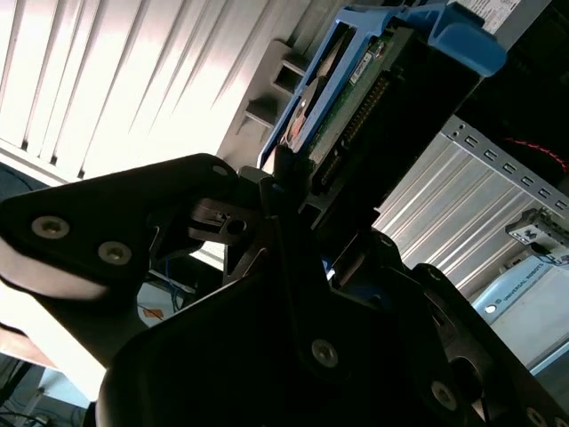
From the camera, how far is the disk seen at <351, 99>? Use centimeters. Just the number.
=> 12.5
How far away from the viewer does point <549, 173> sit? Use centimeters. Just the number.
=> 30.9
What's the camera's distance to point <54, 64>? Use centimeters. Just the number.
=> 42.4
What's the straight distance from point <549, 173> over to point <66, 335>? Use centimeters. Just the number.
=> 37.3
